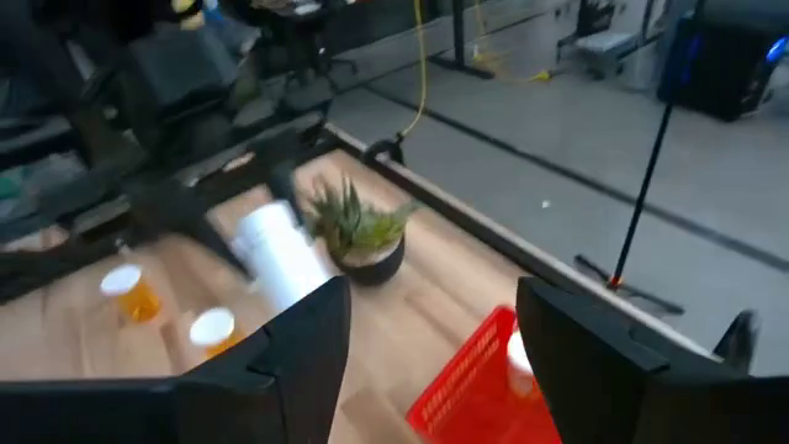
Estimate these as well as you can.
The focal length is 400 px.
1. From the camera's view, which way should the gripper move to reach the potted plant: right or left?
left
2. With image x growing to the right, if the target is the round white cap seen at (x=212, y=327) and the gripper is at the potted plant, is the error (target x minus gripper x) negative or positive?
negative
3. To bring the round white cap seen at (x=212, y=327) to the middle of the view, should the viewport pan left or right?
left
